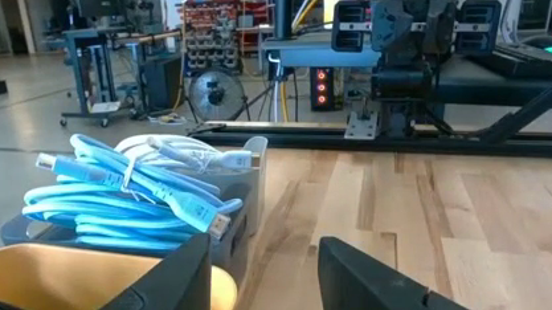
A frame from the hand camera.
> Which one's nearer, the point at (422, 80) or the point at (229, 58)?
Options: the point at (229, 58) | the point at (422, 80)
the point at (422, 80)
> Estimate how far from the lens the point at (45, 93) is.
Options: 177 centimetres | 279 centimetres | 439 centimetres | 113 centimetres
439 centimetres
> What distance separates the point at (158, 273) from the camera?
Options: 4 centimetres | 8 centimetres
8 centimetres
> I'd like to know the distance between the point at (384, 127) and the point at (98, 17).
Options: 186 centimetres | 857 centimetres | 400 centimetres
400 centimetres
> Taking depth into account, what's the distance between the point at (158, 273) and the point at (45, 93)?
Options: 501 centimetres | 1007 centimetres
501 centimetres
> how far apart the point at (422, 80) and the point at (229, 58)
Options: 548 centimetres | 132 centimetres | 342 centimetres | 213 centimetres
342 centimetres
> For the point at (98, 17) and the point at (384, 127), which is farther from the camera?
Options: the point at (384, 127) | the point at (98, 17)
the point at (98, 17)
> Estimate the distance between the camera and the point at (209, 20).
Options: 154 centimetres | 245 centimetres | 390 centimetres | 97 centimetres
390 centimetres
